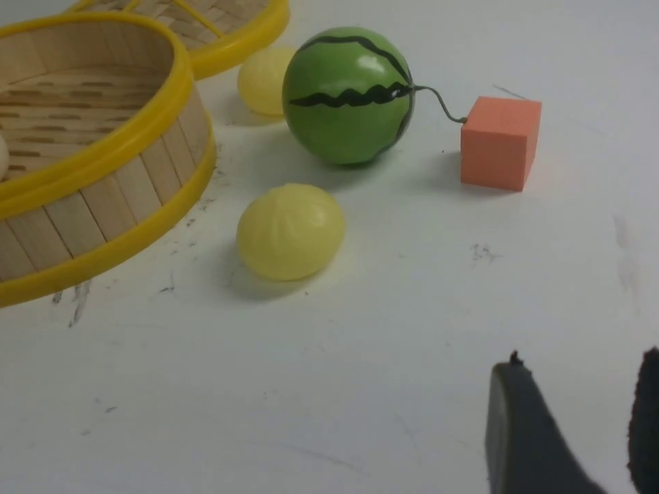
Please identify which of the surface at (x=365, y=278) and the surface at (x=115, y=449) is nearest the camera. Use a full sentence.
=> Of the surface at (x=365, y=278) and the surface at (x=115, y=449), the one in front from the camera's view is the surface at (x=115, y=449).
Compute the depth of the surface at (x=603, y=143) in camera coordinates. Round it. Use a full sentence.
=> The estimated depth of the surface at (x=603, y=143) from the camera is 36 cm.
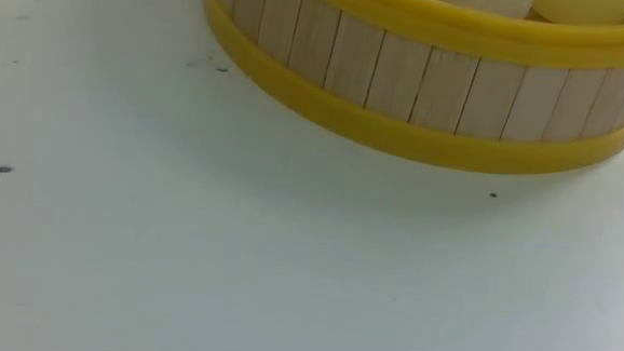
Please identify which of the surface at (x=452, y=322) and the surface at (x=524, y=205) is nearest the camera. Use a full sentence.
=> Of the surface at (x=452, y=322) and the surface at (x=524, y=205), the one in front from the camera's view is the surface at (x=452, y=322).
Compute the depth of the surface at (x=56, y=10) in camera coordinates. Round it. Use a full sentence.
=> The estimated depth of the surface at (x=56, y=10) from the camera is 41 cm.
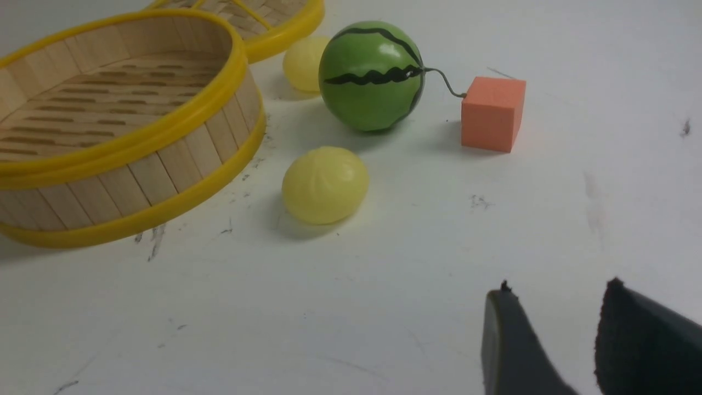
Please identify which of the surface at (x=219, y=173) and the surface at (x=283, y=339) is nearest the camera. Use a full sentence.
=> Of the surface at (x=219, y=173) and the surface at (x=283, y=339), the one in front from the camera's view is the surface at (x=283, y=339).
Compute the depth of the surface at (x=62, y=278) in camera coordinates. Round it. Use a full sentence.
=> The estimated depth of the surface at (x=62, y=278) from the camera is 31 cm.
